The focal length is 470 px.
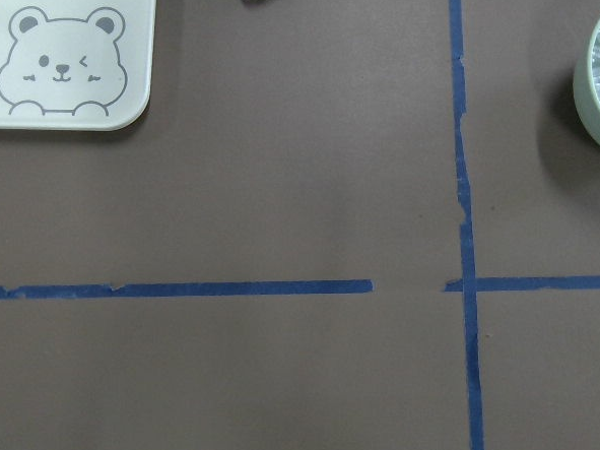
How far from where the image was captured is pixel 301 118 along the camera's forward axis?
36.4cm

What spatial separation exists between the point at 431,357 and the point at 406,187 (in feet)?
0.42

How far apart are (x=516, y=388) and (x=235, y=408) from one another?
204 millimetres

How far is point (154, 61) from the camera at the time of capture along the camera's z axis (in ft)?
1.21

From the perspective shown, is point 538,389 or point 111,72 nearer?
point 538,389

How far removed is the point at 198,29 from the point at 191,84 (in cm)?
4.6

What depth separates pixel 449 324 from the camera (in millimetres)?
347

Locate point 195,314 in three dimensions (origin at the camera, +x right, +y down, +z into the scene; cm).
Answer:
(-7.7, 6.6, 34.9)

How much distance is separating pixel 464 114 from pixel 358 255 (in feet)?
0.45

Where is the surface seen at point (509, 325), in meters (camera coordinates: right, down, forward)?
(0.154, 0.074, 0.346)

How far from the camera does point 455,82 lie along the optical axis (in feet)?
1.20

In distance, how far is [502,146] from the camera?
0.36 meters

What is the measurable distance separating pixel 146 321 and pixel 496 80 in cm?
32.6

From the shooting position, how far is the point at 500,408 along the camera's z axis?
34.0 centimetres

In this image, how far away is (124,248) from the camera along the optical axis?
13.94 inches

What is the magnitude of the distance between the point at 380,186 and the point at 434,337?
119 mm

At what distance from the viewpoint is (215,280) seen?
1.152 feet

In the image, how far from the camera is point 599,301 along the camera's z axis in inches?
13.69

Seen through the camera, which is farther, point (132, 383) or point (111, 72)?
point (111, 72)

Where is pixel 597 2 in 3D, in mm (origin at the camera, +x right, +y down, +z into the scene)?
(239, -179, 373)
